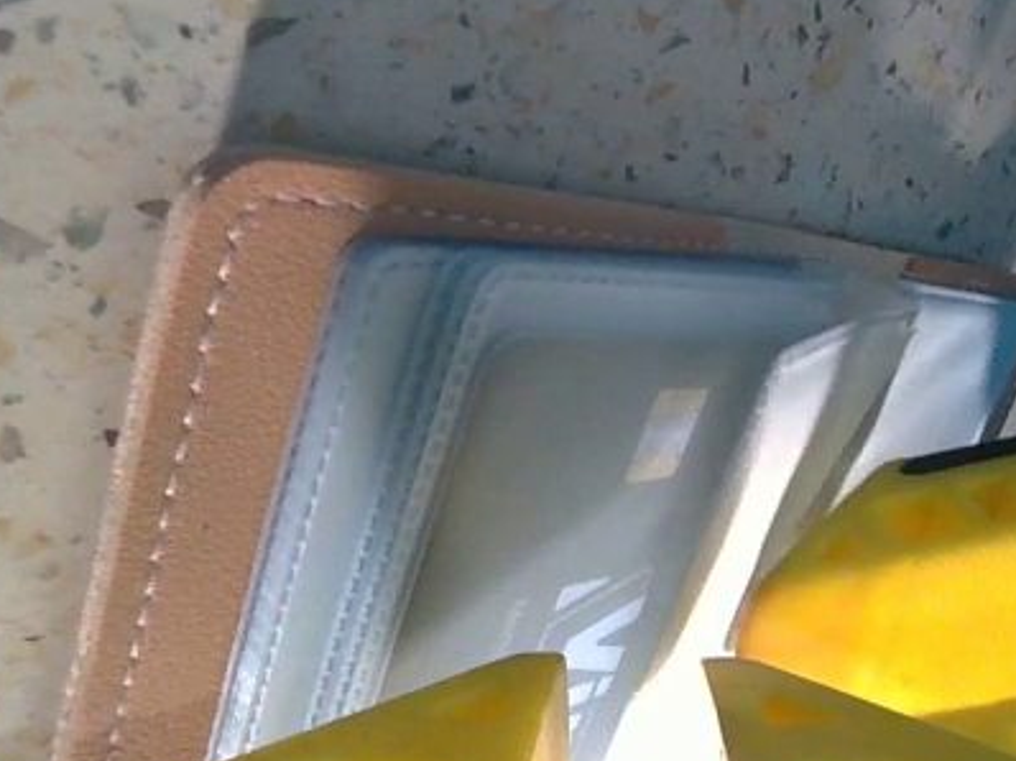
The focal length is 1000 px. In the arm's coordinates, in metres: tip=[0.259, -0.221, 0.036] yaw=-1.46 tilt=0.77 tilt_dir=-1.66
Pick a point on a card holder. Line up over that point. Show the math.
Card holder: pixel (210, 397)
Where the gripper would land: (526, 611)
Offset right in the image ≈ -0.022 m
Offset up in the image ≈ 0.037 m
Image right, in the arm's axes = (cos(yaw), sin(yaw)) = (cos(-1.46), sin(-1.46)) = (0.111, -0.994)
Image up, in the arm's axes = (-sin(yaw), cos(yaw)) = (0.994, 0.111)
Move = offset right × image right + offset up × image up = -0.022 × (0.111, -0.994) + 0.037 × (0.994, 0.111) = (0.034, 0.026) m
Target = tip + move = (0.259, -0.221) + (0.034, 0.026) = (0.293, -0.195) m
Distance to move = √(0.034² + 0.026²) = 0.043 m
Already lined up (within 0.02 m)? 0.043 ≥ 0.02, so no
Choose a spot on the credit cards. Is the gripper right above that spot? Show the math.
Credit cards: pixel (593, 473)
Where the gripper would land: (526, 611)
Offset right in the image ≈ 0.010 m
Offset up in the image ≈ 0.014 m
Image right, in the arm's axes = (cos(yaw), sin(yaw)) = (cos(-1.46), sin(-1.46)) = (0.111, -0.994)
Image up, in the arm's axes = (-sin(yaw), cos(yaw)) = (0.994, 0.111)
Move = offset right × image right + offset up × image up = 0.010 × (0.111, -0.994) + 0.014 × (0.994, 0.111) = (0.015, -0.008) m
Target = tip + move = (0.259, -0.221) + (0.015, -0.008) = (0.274, -0.229) m
Distance to move = √(0.015² + (-0.008)²) = 0.017 m
Lined up (within 0.02 m)? 0.017 < 0.02, so yes
